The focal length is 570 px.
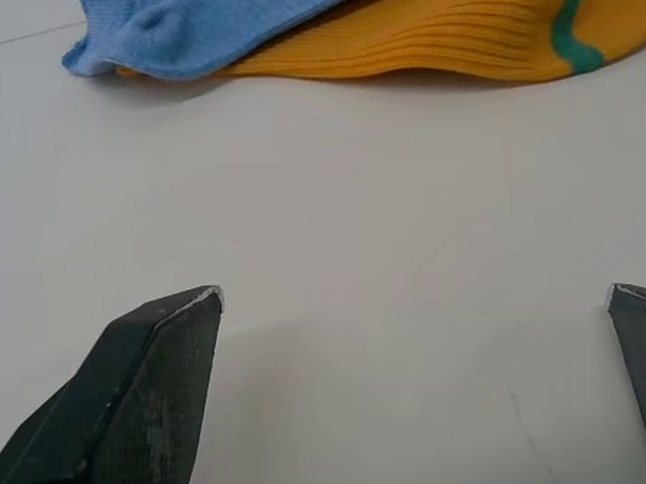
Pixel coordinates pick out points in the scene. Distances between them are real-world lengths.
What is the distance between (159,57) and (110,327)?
13.9 centimetres

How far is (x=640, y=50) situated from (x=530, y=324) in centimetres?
10.5

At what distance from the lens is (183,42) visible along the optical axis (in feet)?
0.65

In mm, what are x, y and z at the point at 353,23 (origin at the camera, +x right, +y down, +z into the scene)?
(11, -75, 195)

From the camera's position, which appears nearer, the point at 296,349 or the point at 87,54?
the point at 296,349

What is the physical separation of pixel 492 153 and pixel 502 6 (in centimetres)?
4.8

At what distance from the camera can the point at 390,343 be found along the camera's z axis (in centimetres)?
11.0

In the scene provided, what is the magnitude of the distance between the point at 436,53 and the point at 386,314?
0.280ft

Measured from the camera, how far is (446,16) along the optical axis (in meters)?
0.16

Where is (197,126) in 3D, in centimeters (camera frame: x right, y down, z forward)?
(-4.0, -3.7, 18.7)

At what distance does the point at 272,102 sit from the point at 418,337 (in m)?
0.11

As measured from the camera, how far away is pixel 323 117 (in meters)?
0.17

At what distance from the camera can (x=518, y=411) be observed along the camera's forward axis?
0.314 feet

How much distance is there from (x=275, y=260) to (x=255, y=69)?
0.294 ft

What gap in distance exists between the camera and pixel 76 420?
0.06 metres

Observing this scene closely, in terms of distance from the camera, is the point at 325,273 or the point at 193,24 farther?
the point at 193,24

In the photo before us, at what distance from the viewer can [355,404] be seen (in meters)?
0.10

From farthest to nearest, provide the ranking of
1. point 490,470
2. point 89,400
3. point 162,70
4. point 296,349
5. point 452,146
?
point 162,70, point 452,146, point 296,349, point 490,470, point 89,400

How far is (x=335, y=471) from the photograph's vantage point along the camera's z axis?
9.5cm

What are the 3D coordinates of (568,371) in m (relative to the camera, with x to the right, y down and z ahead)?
(0.044, 0.023, 0.098)

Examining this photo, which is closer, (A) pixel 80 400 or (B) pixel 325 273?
(A) pixel 80 400

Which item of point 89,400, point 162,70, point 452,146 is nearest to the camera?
point 89,400

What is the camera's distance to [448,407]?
0.10 metres
